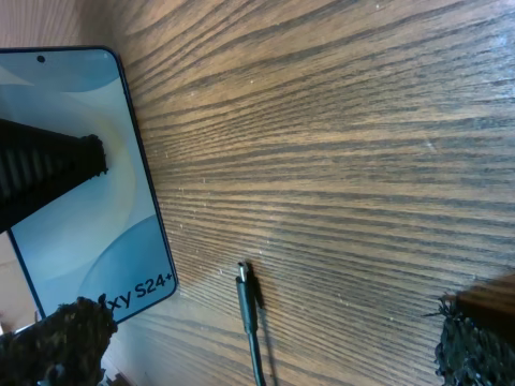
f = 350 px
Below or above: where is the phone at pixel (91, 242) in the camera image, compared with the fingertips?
In the camera image, the phone at pixel (91, 242) is above the fingertips.
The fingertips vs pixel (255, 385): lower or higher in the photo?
The fingertips are higher in the photo.
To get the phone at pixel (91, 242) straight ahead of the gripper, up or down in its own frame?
Move the gripper down.
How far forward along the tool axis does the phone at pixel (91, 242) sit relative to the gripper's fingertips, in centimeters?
I'd say 9.2 cm.
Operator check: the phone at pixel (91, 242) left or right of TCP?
Left, I think.
